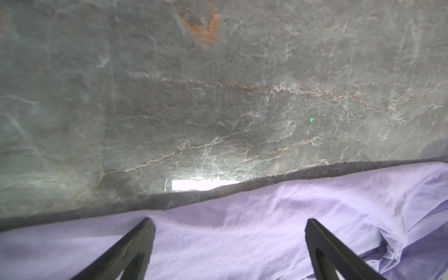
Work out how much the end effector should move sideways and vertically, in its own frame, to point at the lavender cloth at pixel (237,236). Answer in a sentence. Go 0.8cm to the right and 4.0cm down.
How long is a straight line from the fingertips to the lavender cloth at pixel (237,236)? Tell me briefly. My estimate: 4.5cm.
